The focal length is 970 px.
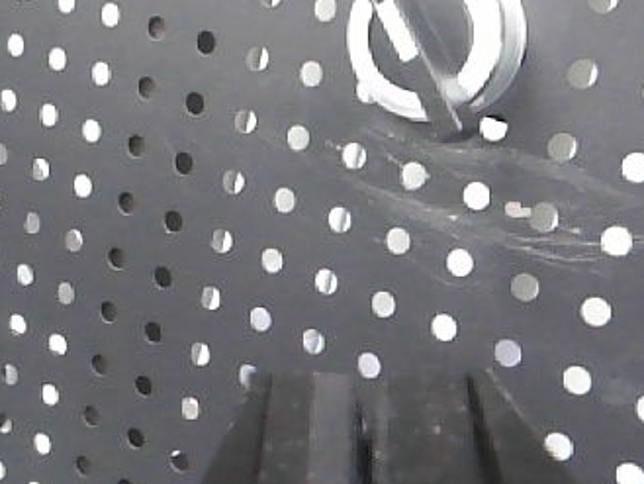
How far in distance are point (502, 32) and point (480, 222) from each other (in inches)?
1.80

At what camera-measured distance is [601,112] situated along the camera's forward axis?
0.680ft

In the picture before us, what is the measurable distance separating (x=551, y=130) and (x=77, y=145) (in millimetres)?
136

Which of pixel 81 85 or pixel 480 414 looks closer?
pixel 480 414

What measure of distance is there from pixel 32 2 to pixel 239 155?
8.1 centimetres

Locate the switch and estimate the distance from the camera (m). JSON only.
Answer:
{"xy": [433, 40], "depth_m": 0.212}

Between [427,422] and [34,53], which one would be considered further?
[34,53]

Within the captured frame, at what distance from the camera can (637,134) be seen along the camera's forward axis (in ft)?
0.67

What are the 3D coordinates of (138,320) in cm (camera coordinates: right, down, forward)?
(-5.1, 2.2, 27.6)

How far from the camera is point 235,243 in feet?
0.84

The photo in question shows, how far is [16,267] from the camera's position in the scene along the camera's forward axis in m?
0.30

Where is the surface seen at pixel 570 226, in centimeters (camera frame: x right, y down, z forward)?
(5.5, -0.3, 21.6)

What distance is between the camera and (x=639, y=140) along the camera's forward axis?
20.5 cm

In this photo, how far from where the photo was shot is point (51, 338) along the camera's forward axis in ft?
0.96

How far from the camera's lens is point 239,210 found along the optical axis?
0.26 metres

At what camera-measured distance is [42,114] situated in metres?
0.28

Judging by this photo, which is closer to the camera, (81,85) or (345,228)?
(345,228)

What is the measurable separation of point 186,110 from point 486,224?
87 mm
